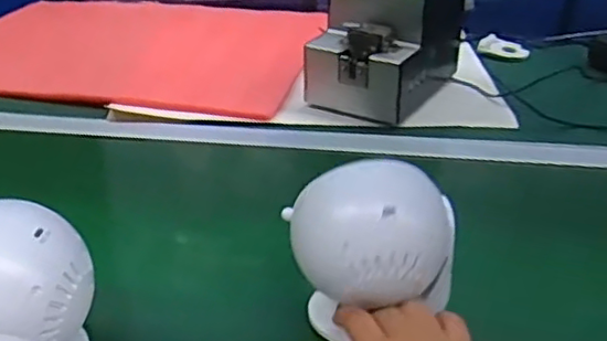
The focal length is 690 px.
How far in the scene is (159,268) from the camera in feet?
4.767

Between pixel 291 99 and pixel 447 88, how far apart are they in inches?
8.15

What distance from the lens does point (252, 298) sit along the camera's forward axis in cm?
141.9

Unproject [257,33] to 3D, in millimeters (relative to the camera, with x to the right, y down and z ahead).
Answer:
(-70, -209, 1058)

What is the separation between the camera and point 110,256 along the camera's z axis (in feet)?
4.777

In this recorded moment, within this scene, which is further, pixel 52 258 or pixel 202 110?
pixel 202 110

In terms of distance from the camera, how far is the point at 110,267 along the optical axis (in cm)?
146.4

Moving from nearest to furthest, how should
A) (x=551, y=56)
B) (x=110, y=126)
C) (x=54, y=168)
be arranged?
(x=110, y=126) < (x=551, y=56) < (x=54, y=168)

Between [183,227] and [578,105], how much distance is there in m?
0.826

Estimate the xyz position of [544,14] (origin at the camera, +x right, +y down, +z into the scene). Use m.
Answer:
(0.393, -0.254, 1.155)

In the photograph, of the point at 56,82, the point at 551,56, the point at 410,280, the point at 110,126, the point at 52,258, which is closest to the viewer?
the point at 52,258

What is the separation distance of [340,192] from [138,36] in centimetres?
66.8

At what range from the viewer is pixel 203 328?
145.0cm

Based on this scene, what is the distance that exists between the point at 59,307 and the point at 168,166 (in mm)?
1008

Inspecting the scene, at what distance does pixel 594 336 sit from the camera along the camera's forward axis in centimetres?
142.6

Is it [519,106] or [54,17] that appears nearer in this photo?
[519,106]

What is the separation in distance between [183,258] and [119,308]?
18.8 cm

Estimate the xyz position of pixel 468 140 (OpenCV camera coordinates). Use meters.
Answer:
(0.187, -0.034, 0.798)

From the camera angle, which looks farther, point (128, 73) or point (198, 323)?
point (198, 323)

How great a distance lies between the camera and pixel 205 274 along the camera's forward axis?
1438 mm

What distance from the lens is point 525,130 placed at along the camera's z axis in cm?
81.1

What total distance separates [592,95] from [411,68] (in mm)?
264

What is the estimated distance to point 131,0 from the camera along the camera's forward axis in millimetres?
1204
